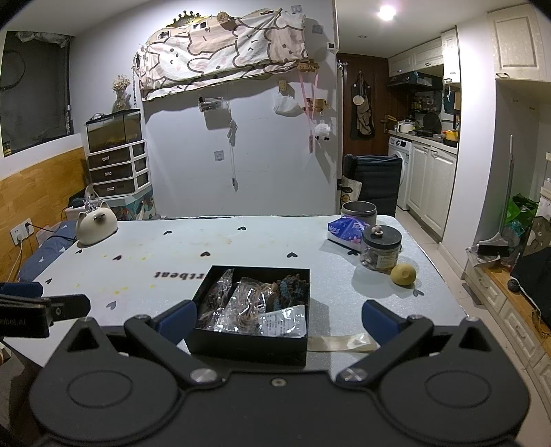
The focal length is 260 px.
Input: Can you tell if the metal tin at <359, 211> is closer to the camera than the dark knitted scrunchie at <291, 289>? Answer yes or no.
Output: no
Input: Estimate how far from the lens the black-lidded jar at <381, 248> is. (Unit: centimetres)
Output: 54.5 cm from the camera.
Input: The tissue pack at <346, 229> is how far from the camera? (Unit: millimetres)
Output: Its depth is about 662 mm.
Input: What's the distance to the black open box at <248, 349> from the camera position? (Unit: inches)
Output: 13.8 in.
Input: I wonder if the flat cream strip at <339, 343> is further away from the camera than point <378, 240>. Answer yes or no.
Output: no
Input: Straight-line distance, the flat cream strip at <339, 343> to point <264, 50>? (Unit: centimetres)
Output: Estimated: 133.4 cm.
